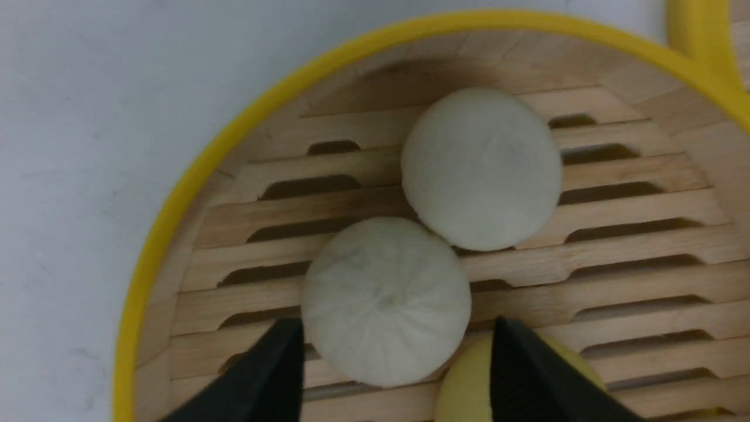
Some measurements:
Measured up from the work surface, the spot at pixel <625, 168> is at 3.2 cm.
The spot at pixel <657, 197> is 3.1 cm above the work surface.
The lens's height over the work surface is 21.3 cm.
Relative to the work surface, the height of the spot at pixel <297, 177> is 2.6 cm.
